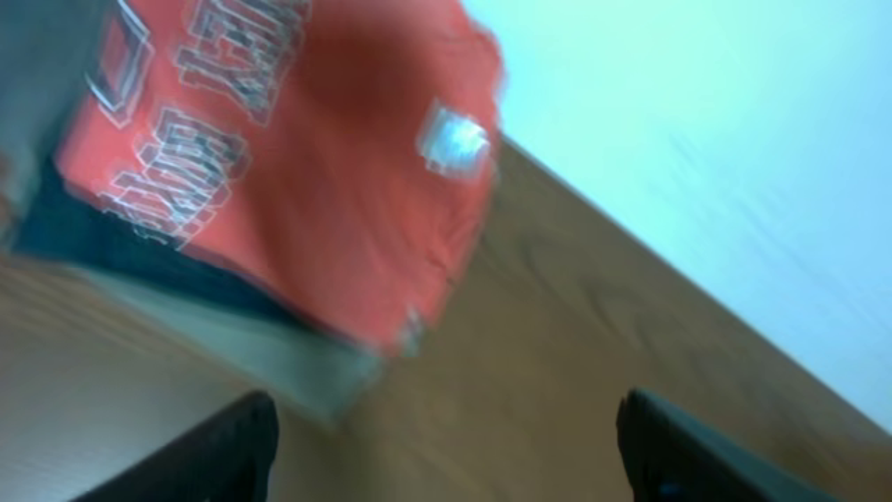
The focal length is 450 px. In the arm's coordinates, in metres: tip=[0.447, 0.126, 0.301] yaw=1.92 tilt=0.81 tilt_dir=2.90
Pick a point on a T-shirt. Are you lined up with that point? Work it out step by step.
T-shirt: pixel (283, 140)
Going straight down, the gripper lands at: (248, 355)
Error right in the image: about -0.010 m, ignoring height (the point only appears right of the landing spot because of the viewpoint)
Error up in the image: about 0.128 m
Image right, in the arm's axes = (cos(yaw), sin(yaw)) = (cos(1.92), sin(1.92)) = (-0.342, 0.940)
Image up, in the arm's axes = (-sin(yaw), cos(yaw)) = (-0.940, -0.342)
Move = error right * image right + error up * image up = -0.010 * (-0.342, 0.940) + 0.128 * (-0.940, -0.342) = (-0.117, -0.053) m
New position = tip + move = (0.447, 0.126) + (-0.117, -0.053) = (0.330, 0.073) m
Distance to move = sqrt((-0.117)^2 + (-0.053)^2) = 0.128 m
Lined up (within 0.02 m)? 0.128 >= 0.02, so no
